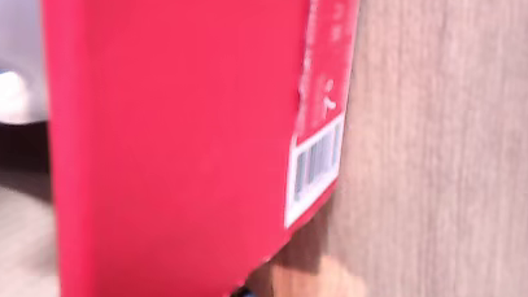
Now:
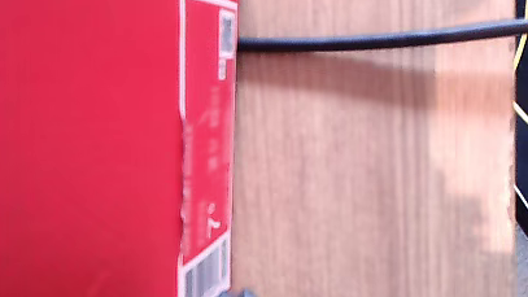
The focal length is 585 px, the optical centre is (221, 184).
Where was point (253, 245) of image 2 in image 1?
[374, 115]
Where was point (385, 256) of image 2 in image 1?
out of view
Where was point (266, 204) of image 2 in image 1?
[394, 67]
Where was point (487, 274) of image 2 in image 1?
out of view
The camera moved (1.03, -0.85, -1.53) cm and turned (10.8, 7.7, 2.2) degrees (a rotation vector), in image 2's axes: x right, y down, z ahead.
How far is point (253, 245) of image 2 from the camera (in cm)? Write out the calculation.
Match in image 1: (374, 115)
Lens distortion: small
Corrected for the turn = (374, 115) rotated by (-10.8, -7.7, -2.2) degrees = (291, 222)
Parallax in x = 291 - 253 = 38 px
Pixels from centre = 291 - 221 = 70 px
Depth = (focal length * move right - pixels from centre * move ahead) / parallax = (585 * 1.03 - 70 * (-1.53)) / 38 = (602.55 - (-107.1)) / 38 = 709.65 / 38 = 18.7 cm
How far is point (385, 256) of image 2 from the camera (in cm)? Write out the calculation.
Match in image 1: out of view, so can't triangulate
Estimated depth ~ 17.5 cm
